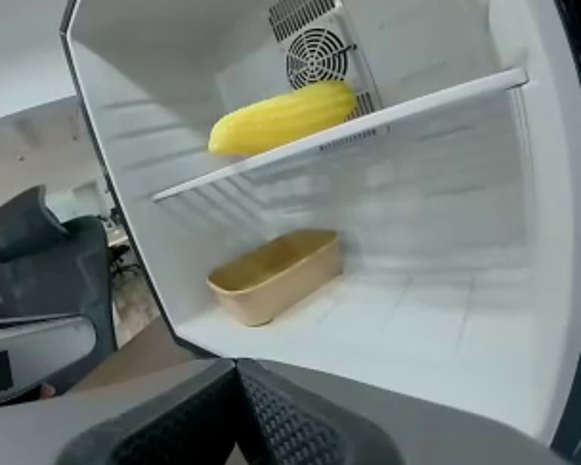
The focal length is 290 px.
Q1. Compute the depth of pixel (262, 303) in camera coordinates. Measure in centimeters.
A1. 31.0 cm

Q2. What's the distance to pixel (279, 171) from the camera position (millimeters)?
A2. 421 mm

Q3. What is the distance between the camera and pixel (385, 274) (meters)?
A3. 0.344 m

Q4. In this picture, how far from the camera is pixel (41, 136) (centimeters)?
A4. 276.1 cm

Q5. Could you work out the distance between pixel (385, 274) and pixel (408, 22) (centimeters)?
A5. 27.6 cm

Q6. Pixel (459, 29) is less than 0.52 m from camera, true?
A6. Yes

